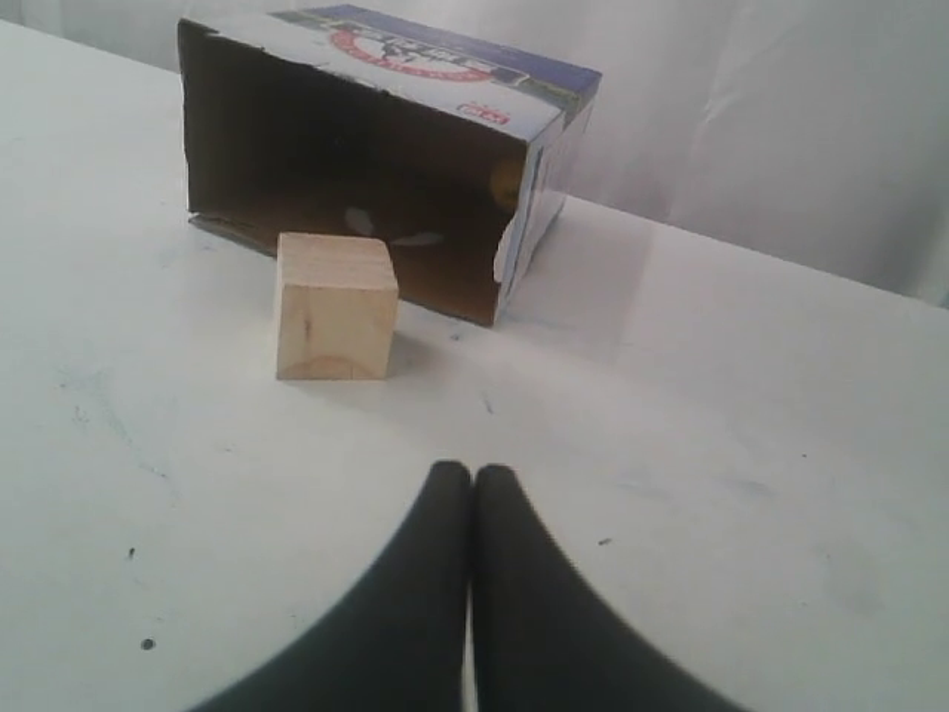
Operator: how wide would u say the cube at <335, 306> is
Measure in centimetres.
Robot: Maybe 6.2 centimetres.
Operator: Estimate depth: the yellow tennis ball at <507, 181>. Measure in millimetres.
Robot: Close to 429 millimetres.
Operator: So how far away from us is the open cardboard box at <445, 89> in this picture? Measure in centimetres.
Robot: It's about 46.2 centimetres away.
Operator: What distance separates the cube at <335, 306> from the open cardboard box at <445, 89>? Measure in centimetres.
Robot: 17.0 centimetres or so.
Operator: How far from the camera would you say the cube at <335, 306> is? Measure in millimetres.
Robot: Depth: 380 millimetres.
